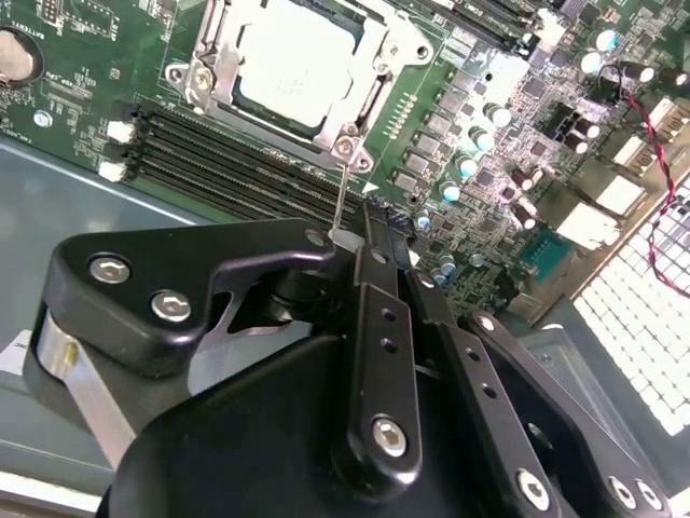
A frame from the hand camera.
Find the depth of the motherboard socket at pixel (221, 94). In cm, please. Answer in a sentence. The motherboard socket at pixel (221, 94) sits 18.8 cm from the camera.
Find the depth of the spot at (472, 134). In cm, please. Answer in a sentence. The spot at (472, 134) sits 20.1 cm from the camera.
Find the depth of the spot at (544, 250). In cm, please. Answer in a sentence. The spot at (544, 250) sits 22.7 cm from the camera.
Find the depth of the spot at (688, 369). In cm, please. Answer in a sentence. The spot at (688, 369) sits 14.5 cm from the camera.
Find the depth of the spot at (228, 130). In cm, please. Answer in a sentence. The spot at (228, 130) sits 20.1 cm from the camera.
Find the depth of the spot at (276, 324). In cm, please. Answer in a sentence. The spot at (276, 324) sits 10.9 cm from the camera.
